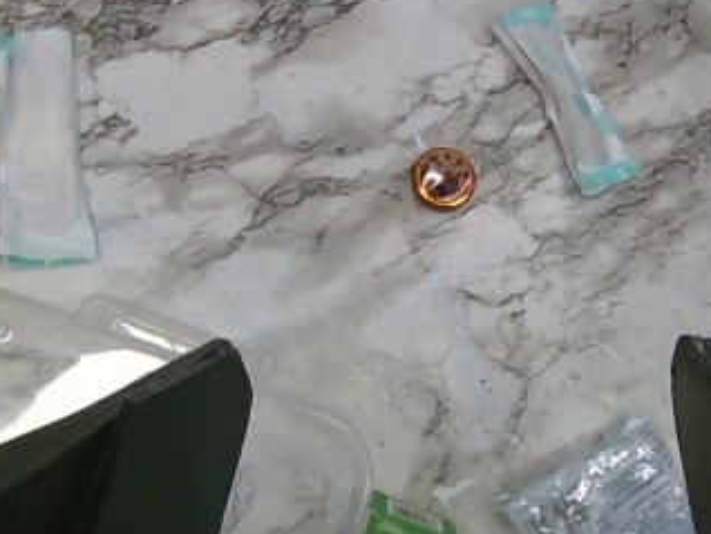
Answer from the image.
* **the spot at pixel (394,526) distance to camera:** 31.3 cm
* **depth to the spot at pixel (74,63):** 34.7 cm
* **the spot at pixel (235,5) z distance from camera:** 35.9 cm
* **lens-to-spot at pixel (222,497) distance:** 14.0 cm
